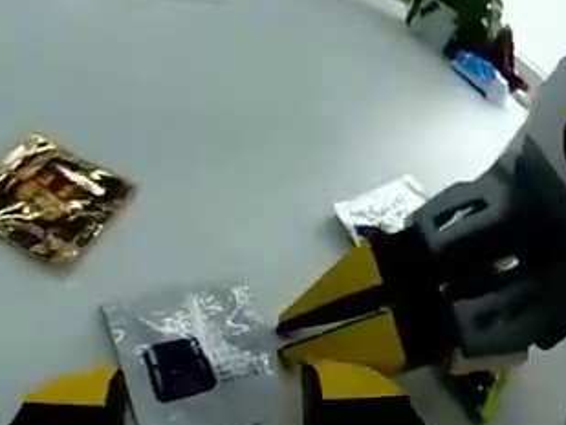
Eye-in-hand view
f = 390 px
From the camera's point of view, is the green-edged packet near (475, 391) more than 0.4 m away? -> No.
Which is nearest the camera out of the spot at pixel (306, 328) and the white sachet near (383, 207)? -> spot at pixel (306, 328)
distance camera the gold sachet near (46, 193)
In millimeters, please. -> 151
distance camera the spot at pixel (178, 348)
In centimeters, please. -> 13.7
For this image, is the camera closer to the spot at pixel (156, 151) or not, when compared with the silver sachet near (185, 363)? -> No.
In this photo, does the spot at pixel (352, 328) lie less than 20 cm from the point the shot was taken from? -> Yes.
